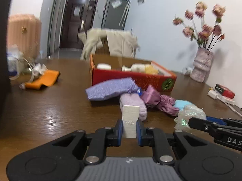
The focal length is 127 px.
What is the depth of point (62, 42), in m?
3.996
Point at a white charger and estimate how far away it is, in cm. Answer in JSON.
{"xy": [215, 94], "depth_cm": 56.0}
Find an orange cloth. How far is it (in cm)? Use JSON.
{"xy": [44, 80], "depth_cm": 35.7}
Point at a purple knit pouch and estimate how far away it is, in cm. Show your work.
Pixel: (112, 88)
Edge pixels: (86, 93), (136, 84)
Span in the image = √((136 − 86)² + (93 − 84)²) = 51 px
Real span ≈ 14.0 cm
Depth = focal length × real span ÷ span in the image = 127 × 14.0 ÷ 51 = 34.9 cm
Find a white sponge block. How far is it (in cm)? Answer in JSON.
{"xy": [130, 117], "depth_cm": 14.8}
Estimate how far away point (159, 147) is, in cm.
7.2
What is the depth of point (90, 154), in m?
0.064
